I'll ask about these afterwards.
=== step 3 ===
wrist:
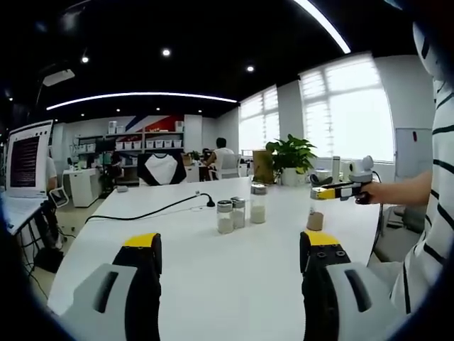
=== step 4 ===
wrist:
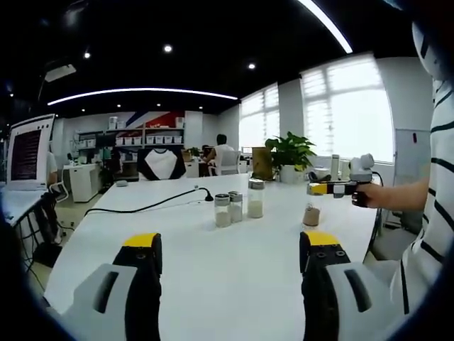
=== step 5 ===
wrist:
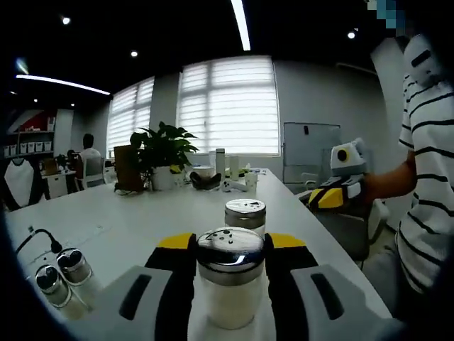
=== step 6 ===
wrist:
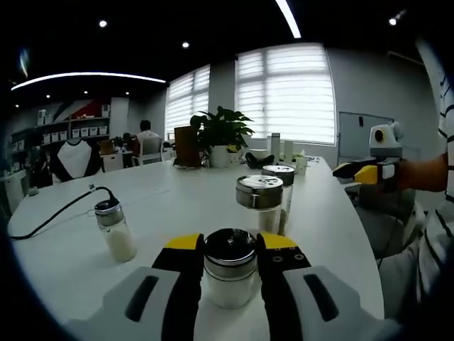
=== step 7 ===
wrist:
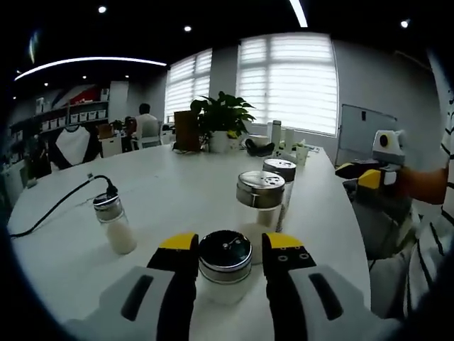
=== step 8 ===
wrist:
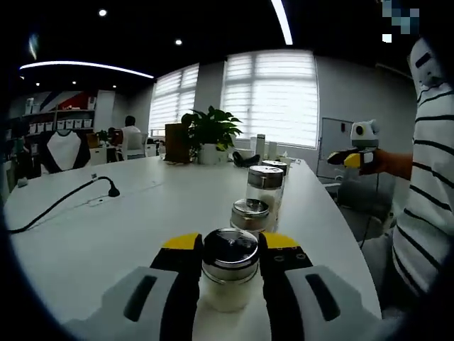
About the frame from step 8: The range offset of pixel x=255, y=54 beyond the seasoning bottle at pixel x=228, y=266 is 2.08 meters.
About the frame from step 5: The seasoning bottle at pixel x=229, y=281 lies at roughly 0.09 meters from the camera.
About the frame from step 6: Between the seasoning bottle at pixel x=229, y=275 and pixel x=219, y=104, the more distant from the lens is pixel x=219, y=104.
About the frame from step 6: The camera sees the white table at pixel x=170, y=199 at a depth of 0.39 meters.
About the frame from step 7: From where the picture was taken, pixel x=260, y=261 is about 0.17 meters away.
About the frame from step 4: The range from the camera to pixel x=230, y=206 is 0.42 meters.
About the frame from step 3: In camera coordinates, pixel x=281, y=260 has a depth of 0.26 meters.
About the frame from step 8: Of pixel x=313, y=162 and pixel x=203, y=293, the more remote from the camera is pixel x=313, y=162.
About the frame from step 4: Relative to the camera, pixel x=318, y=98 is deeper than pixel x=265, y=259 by 1.89 meters.
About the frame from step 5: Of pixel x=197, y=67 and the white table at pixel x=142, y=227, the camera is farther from pixel x=197, y=67.
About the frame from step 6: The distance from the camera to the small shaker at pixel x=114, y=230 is 0.14 meters.
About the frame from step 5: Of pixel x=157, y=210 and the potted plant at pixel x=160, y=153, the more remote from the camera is the potted plant at pixel x=160, y=153.
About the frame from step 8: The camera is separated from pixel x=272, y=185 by 0.20 meters.
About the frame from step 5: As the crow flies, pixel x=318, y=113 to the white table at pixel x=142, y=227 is 2.44 meters.
